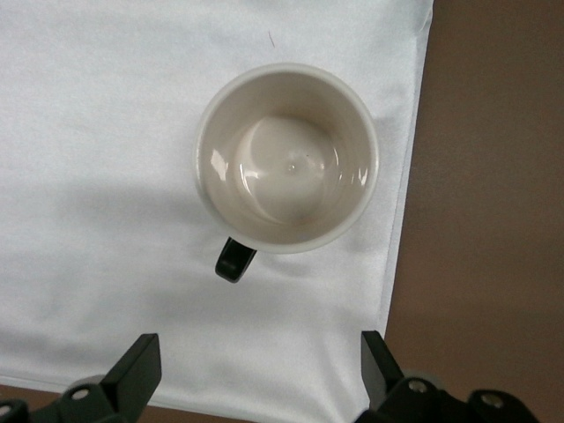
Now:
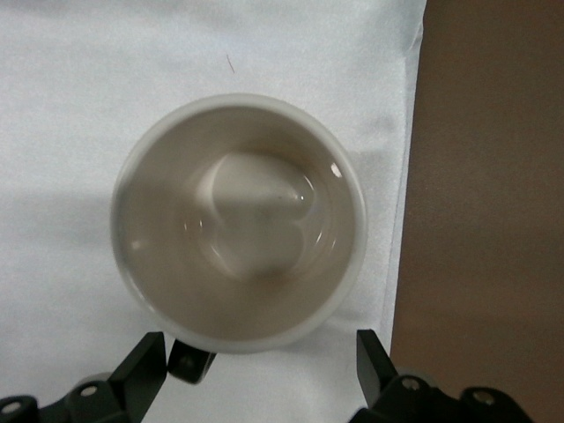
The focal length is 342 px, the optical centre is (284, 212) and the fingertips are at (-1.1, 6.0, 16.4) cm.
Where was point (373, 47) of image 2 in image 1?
[390, 27]
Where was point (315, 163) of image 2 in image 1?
[338, 127]
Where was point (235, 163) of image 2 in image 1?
[270, 125]
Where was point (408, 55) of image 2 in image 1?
[419, 35]
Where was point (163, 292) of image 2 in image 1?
[226, 211]
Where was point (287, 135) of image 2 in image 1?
[319, 98]
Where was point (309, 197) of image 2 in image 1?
[330, 156]
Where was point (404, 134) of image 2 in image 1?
[413, 100]
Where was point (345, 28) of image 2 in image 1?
[368, 11]
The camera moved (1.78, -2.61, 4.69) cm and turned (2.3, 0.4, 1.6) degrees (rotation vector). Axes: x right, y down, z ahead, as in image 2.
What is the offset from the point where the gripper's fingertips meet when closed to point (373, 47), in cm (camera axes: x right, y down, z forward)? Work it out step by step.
Same point in image 1: (390, 27)
Lens distortion: small
With the camera's turn undone = (390, 27) rotated by (-2.3, -0.4, -1.6) degrees = (380, 42)
Disparity in x = 380 − 373 = 7 px, too small to triangulate
Depth ≈ 19.2 cm
Right of the camera ≈ 5.1 cm
Down from the camera ≈ -9.4 cm
Offset = (right, down, depth) − fingertips = (5.1, -9.4, 19.2) − (-1.1, 6.0, 16.4) = (6.2, -15.4, 2.8) cm
Between the fingers? no
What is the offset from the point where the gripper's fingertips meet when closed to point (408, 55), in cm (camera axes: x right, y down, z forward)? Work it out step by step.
Same point in image 1: (419, 35)
Lens distortion: small
With the camera's turn undone = (419, 35) rotated by (-2.3, -0.4, -1.6) degrees = (409, 49)
Disparity in y = 49 − 55 = -6 px, too small to triangulate
Depth ≈ 19.5 cm
Right of the camera = (x − centre x) × depth / focal length = (408 − 284) × 19.5 / 342 = 7.1 cm
Down from the camera = (y − centre y) × depth / focal length = (55 − 212) × 19.5 / 342 = -9.0 cm
Offset = (right, down, depth) − fingertips = (7.1, -9.0, 19.5) − (-1.1, 6.0, 16.4) = (8.2, -15.0, 3.1) cm
Between the fingers? no
